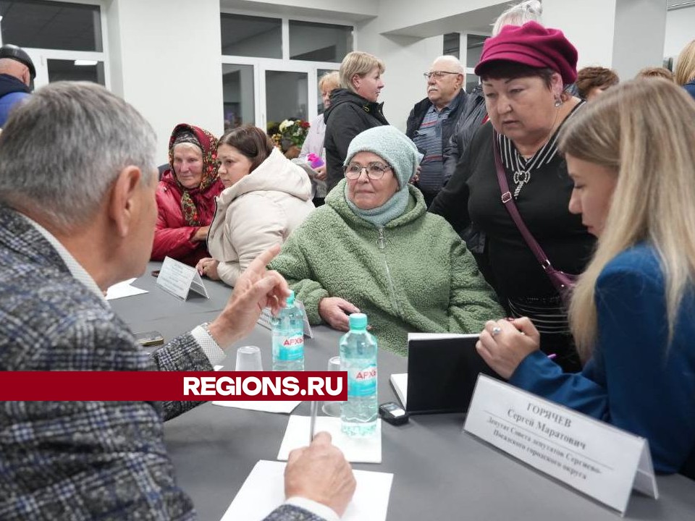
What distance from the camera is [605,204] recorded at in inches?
44.1

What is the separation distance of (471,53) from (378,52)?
1.89 meters

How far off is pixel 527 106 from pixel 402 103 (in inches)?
279

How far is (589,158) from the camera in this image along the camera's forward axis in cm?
111

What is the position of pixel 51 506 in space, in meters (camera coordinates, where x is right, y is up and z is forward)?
(-0.30, -0.25, 0.61)

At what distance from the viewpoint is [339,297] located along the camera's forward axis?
6.44 feet

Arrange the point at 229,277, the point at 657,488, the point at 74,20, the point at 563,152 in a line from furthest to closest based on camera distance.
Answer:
the point at 74,20 → the point at 229,277 → the point at 563,152 → the point at 657,488

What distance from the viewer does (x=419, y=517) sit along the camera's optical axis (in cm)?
92

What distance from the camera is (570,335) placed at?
175 cm

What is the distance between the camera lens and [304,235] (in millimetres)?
2045

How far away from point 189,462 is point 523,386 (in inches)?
25.7

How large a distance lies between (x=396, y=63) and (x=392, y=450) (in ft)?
26.0

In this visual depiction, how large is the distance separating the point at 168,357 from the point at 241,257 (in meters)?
1.16

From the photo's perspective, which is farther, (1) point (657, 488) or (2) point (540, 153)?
(2) point (540, 153)

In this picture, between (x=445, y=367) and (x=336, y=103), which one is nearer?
(x=445, y=367)

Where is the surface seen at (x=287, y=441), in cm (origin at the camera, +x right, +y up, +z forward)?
(-12, -35, 116)

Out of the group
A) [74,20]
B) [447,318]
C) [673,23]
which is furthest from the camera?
[673,23]

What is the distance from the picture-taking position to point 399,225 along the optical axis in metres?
2.05

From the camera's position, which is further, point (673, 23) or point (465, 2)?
point (673, 23)

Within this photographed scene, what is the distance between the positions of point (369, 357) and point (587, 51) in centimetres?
523

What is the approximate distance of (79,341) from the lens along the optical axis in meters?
0.63

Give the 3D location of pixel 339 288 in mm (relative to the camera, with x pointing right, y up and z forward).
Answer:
(-25, -91, 1962)

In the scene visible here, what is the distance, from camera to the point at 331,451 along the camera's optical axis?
3.17 feet
